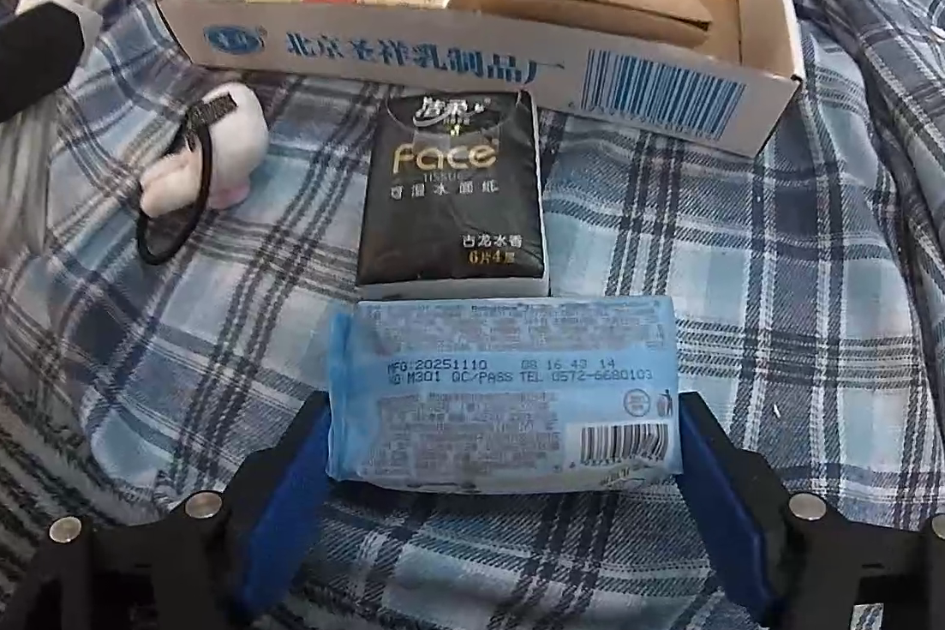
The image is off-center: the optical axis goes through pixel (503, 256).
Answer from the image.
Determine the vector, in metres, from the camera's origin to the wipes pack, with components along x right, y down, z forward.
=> (-0.011, 0.027, 0.101)
